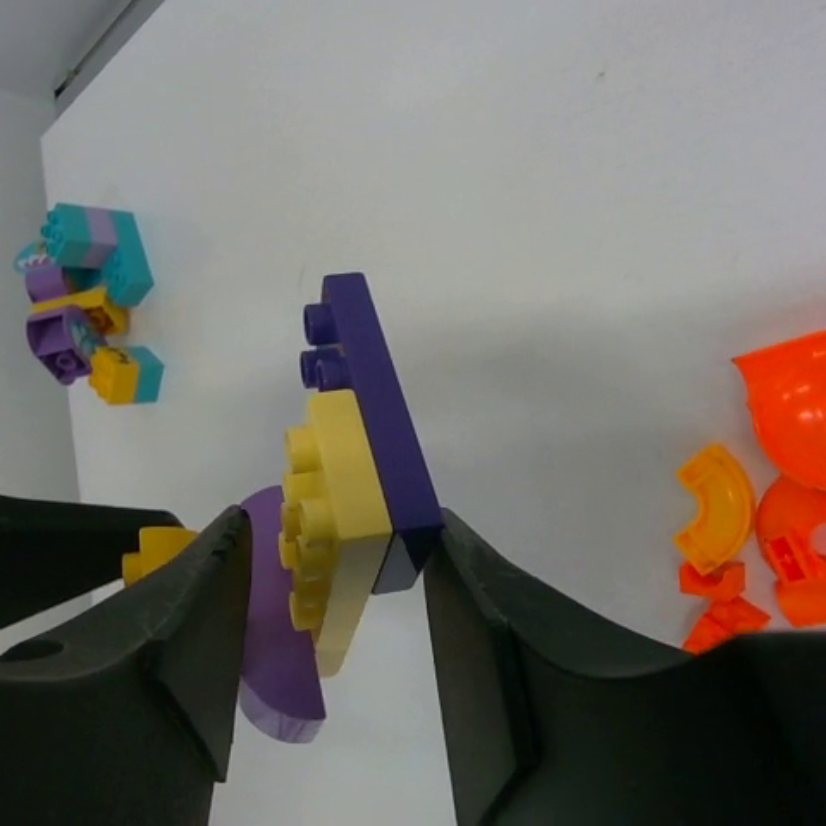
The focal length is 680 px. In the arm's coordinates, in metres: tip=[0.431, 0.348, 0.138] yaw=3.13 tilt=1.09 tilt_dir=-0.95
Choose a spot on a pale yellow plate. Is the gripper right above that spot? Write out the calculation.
Pale yellow plate: pixel (341, 499)
Spot straight below the gripper: (336, 524)
Gap right in the picture ≈ 0.020 m
Gap up in the picture ≈ 0.009 m
Picture right, in the arm's axes = (cos(yaw), sin(yaw)) = (cos(3.13), sin(3.13)) = (-1.000, 0.012)
Picture up, in the arm's axes = (-sin(yaw), cos(yaw)) = (-0.012, -1.000)
Move = gap right · picture right + gap up · picture up = 0.020 · (-1.000, 0.012) + 0.009 · (-0.012, -1.000) = (-0.020, -0.009) m
New position = tip + move = (0.431, 0.348) + (-0.020, -0.009) = (0.411, 0.339) m
Distance to move = √((-0.020)² + (-0.009)²) = 0.022 m
Lined up (within 0.02 m)? 0.022 ≥ 0.02, so no
